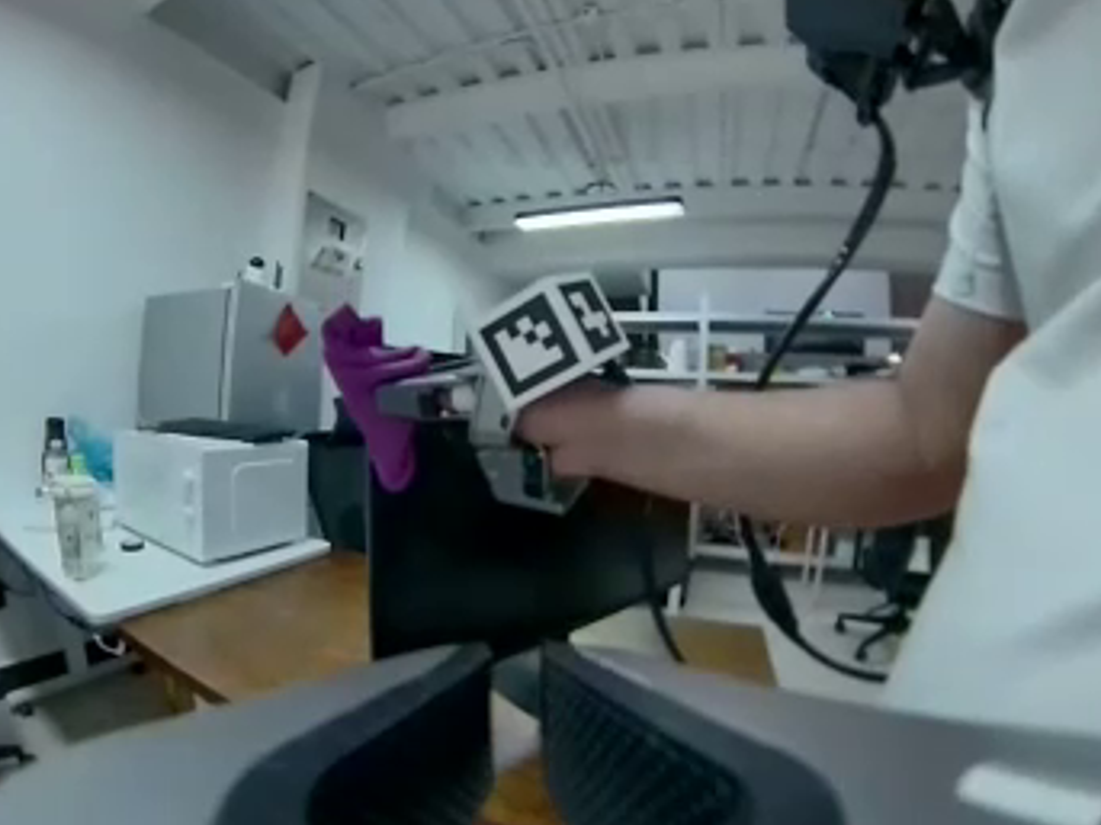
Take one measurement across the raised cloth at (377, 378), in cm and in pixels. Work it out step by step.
Real span ≈ 15.0 cm
Edges: (377, 319), (377, 486)
Apparent span = 486 − 319 = 167 px
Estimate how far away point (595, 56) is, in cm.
199.9
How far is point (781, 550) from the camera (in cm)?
270.8
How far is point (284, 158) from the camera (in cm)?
210.8
